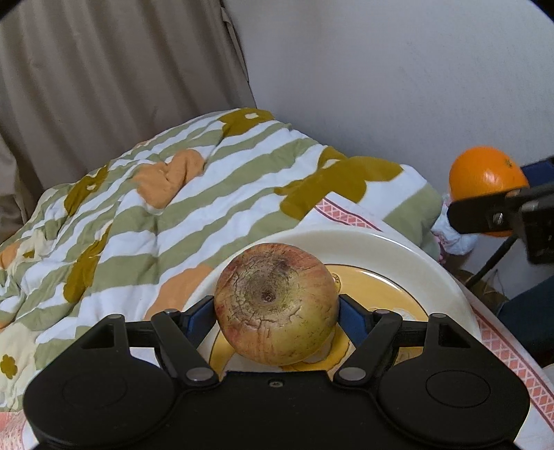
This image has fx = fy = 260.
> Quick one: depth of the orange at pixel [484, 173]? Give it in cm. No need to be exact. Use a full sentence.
From the viewpoint of this photo, the orange at pixel [484, 173] is 10 cm away.
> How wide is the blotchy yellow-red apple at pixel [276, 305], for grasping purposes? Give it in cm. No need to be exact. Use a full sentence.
From the image, the width of the blotchy yellow-red apple at pixel [276, 305] is estimated at 6 cm.
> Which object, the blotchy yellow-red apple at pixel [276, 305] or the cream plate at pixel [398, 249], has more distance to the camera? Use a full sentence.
For the blotchy yellow-red apple at pixel [276, 305] versus the cream plate at pixel [398, 249], the deeper object is the cream plate.
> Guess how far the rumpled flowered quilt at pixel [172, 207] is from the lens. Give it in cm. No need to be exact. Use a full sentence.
Looking through the camera, the rumpled flowered quilt at pixel [172, 207] is about 60 cm away.
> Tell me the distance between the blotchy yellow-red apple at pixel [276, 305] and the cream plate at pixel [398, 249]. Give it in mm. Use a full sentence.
The 3D distance between the blotchy yellow-red apple at pixel [276, 305] and the cream plate at pixel [398, 249] comes to 105 mm.
